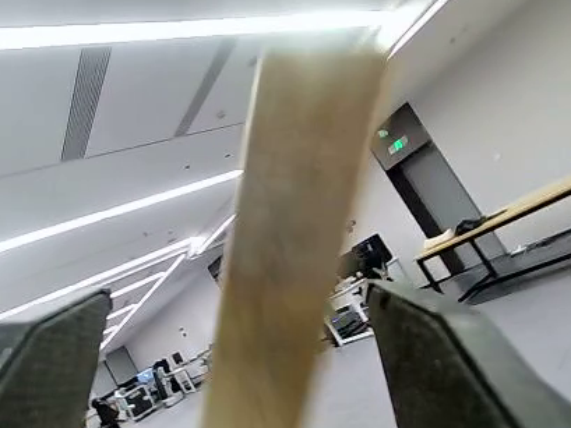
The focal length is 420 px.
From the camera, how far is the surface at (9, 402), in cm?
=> 5.8 centimetres from the camera.
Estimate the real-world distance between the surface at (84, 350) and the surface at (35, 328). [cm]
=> It's about 1.8 centimetres.
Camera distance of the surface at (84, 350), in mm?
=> About 82 millimetres.
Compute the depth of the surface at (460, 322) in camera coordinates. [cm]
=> Close to 7.0 centimetres.
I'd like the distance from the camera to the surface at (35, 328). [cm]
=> That's 6.7 centimetres.
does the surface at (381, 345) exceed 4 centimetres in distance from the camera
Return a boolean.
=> True
